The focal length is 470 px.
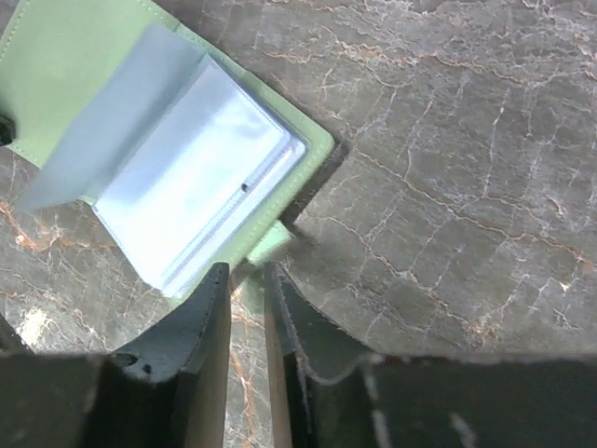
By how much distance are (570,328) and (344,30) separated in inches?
5.79

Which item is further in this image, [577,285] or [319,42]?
[319,42]

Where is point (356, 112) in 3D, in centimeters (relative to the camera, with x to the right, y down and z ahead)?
(2.4, -4.8, 20.2)

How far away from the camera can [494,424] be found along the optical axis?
0.03 metres

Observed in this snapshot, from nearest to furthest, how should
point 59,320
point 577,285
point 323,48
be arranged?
point 577,285
point 323,48
point 59,320

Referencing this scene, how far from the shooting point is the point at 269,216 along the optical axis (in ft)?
0.65

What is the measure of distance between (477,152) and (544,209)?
32 mm

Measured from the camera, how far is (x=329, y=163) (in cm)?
20.4

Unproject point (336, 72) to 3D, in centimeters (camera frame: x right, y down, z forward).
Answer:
(1.6, -6.6, 20.5)

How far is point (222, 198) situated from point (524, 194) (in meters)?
0.12

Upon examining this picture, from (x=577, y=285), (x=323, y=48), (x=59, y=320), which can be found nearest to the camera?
(x=577, y=285)

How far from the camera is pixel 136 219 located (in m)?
0.21

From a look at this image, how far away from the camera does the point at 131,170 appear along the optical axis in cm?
21.2

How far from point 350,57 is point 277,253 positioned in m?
0.09

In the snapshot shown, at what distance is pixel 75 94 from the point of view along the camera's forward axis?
0.21m

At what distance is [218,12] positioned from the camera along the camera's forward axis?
223 mm

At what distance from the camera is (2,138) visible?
21.0cm

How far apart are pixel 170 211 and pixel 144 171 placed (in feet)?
0.08

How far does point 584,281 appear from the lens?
17.7 centimetres

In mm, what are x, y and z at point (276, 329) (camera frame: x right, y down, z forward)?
(-4, 21, 92)

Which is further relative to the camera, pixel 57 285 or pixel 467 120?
pixel 57 285
